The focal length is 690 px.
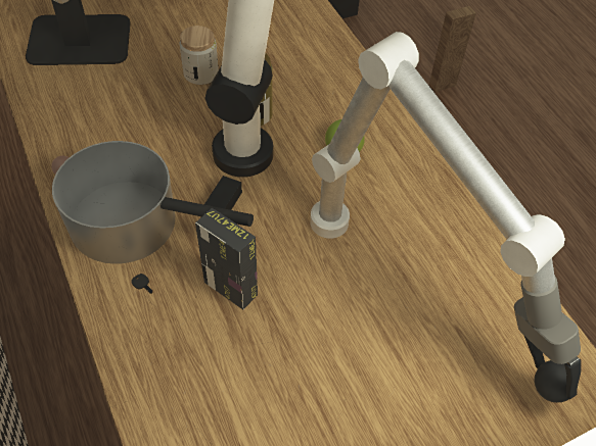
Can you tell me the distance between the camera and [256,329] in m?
1.21

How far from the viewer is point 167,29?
1.69 metres

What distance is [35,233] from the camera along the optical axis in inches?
91.08

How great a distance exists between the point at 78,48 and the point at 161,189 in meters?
0.47

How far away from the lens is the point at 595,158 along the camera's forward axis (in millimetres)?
2588

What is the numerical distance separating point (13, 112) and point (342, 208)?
0.73m

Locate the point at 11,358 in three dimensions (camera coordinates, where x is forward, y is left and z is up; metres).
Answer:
(2.051, 0.818, -0.390)

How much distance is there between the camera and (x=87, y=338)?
1197 millimetres

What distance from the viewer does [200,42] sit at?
1495 mm

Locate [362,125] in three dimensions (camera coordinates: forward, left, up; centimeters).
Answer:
(106.4, -9.9, 15.1)

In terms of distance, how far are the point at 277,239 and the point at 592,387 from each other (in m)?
0.62

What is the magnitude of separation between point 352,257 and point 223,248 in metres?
0.29

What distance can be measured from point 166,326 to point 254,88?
0.45 metres

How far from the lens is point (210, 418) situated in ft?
3.67

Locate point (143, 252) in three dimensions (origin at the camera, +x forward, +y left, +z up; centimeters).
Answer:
(128.3, 27.9, -5.4)

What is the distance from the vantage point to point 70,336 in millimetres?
2096

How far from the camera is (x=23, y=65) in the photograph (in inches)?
62.67

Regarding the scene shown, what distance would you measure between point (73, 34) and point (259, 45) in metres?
0.62
